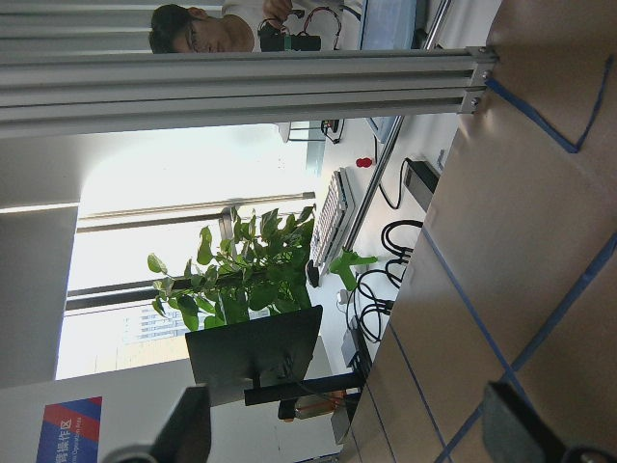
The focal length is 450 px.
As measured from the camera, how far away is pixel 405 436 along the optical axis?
2.687 feet

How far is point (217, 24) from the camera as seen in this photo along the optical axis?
4.353 feet

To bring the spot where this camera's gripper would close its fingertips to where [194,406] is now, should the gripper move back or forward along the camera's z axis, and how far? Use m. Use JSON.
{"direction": "back", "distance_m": 0.030}

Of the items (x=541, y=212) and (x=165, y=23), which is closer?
(x=541, y=212)

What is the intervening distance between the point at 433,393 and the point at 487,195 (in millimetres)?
344

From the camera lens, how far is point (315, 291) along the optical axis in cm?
169.2

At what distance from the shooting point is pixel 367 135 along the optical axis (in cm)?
101.9

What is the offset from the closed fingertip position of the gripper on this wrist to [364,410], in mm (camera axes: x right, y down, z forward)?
(114, 355, 875)

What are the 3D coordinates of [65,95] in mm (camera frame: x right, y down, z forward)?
(-206, -114, 374)

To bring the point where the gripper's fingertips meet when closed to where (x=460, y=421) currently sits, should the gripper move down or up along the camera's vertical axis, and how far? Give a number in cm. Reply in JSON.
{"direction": "down", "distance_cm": 20.7}

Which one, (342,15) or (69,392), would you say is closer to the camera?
(342,15)

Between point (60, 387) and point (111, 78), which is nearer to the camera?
point (111, 78)

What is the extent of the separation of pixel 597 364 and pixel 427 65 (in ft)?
1.03

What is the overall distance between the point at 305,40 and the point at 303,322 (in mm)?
678

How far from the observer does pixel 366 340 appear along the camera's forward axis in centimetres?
119.7

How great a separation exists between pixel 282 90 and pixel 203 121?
80 mm

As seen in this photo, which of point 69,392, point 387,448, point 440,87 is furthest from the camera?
point 69,392

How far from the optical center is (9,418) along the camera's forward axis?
235.5 cm

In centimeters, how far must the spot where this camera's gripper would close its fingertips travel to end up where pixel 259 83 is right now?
32.3

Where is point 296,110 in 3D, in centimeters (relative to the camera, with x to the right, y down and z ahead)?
(-1.4, -11.9, 44.1)

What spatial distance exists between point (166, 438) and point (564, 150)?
15.93 inches

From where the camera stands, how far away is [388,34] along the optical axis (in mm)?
787

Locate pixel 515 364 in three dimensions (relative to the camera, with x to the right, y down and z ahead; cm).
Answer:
(22.6, 14.6, 49.4)

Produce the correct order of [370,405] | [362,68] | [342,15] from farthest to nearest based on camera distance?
[342,15]
[370,405]
[362,68]

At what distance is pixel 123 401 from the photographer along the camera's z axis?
2472 mm

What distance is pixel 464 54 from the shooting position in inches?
17.97

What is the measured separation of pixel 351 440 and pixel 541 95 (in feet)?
3.34
